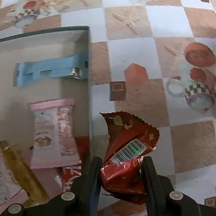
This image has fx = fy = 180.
Q1. I'm wondering how far the crumpled red packet at 128,151 is from the box at 90,71. Give it in inches. Leave out the unit.
A1. 5.3

Q2. Along the viewing direction, how far away is the surface at 60,200, in inches? Leave out the unit.
A2. 2.8

Q3. Could you work out the distance between the surface at 61,18 and the surface at 152,32, in inches? Leave out the unit.
A3. 5.3

